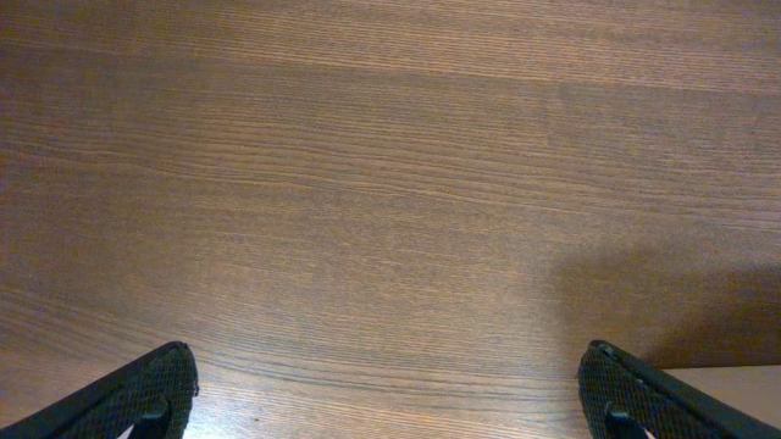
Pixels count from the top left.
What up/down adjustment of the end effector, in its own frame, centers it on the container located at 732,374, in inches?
down: 6.6 in

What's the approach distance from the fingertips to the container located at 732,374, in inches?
5.9 in

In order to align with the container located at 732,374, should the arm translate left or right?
right

